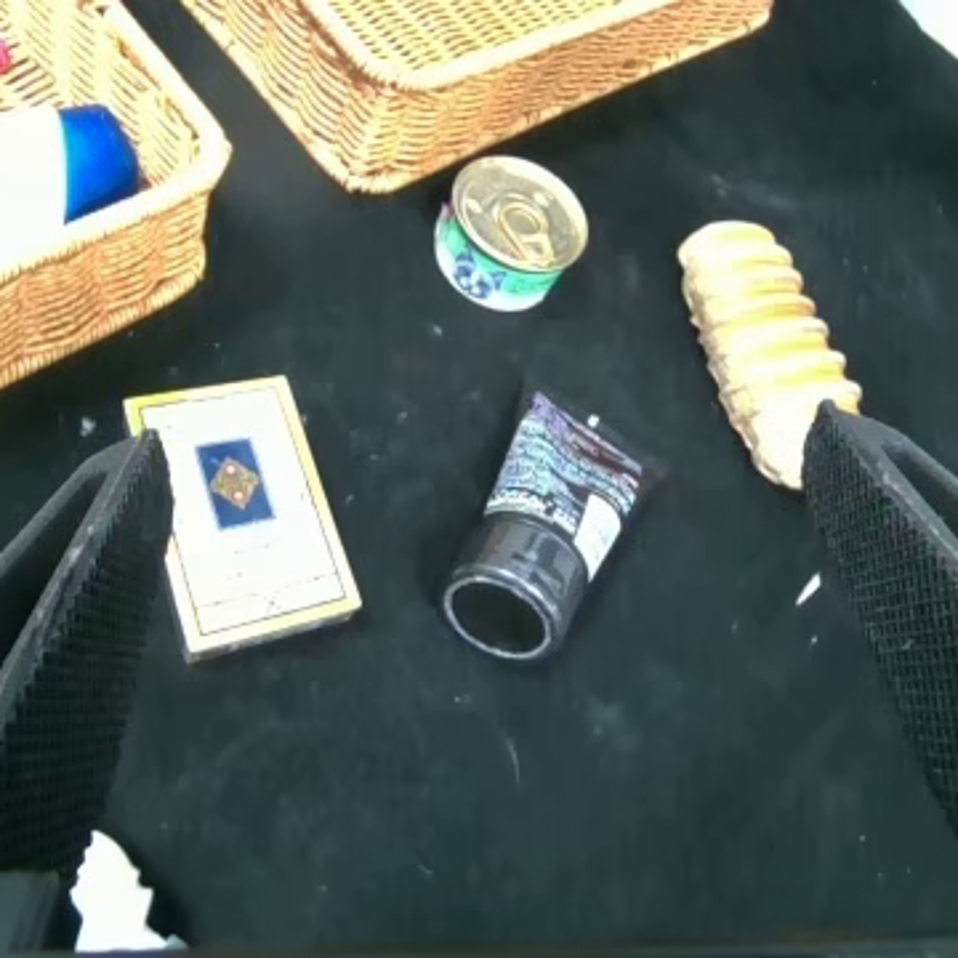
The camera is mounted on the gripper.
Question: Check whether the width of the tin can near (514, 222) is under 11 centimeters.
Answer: yep

